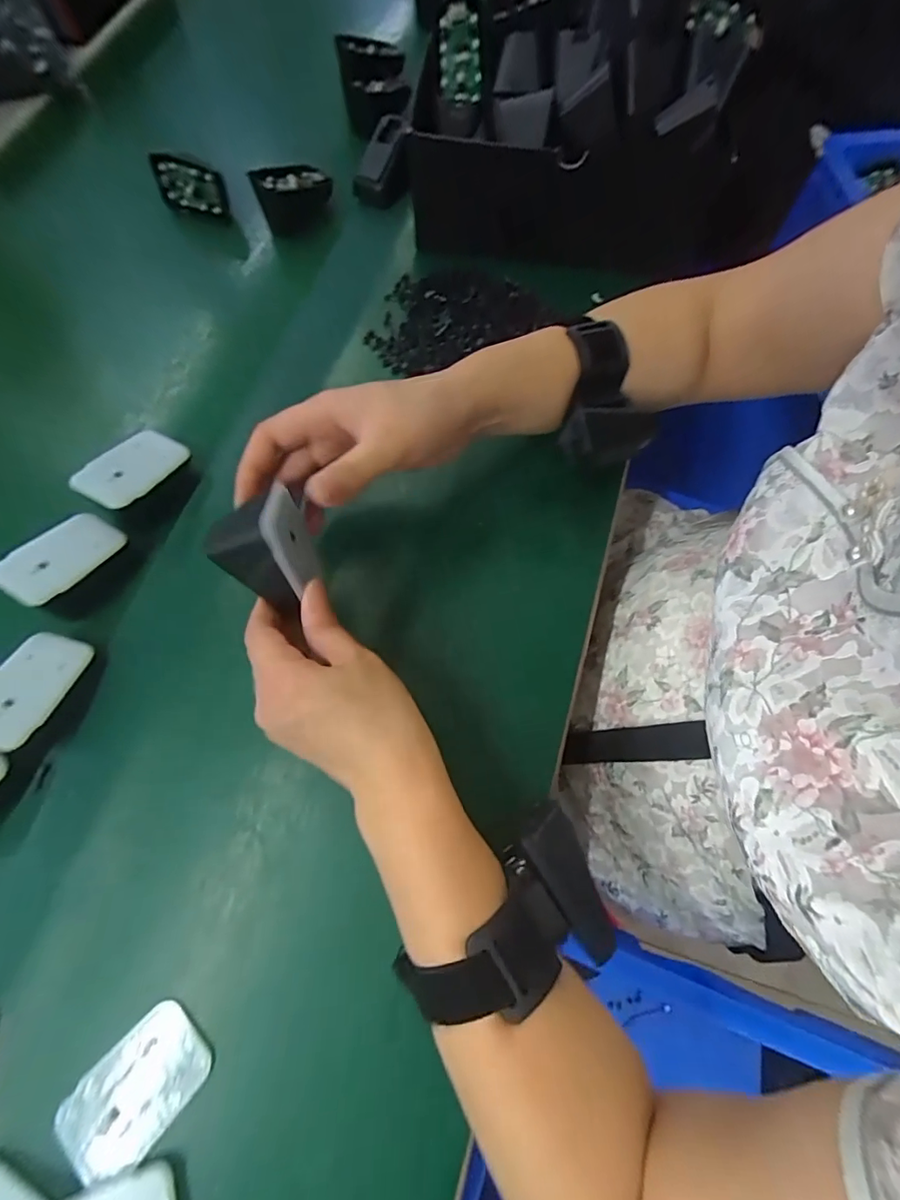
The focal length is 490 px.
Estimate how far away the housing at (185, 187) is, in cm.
44.8
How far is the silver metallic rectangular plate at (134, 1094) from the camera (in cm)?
23.8
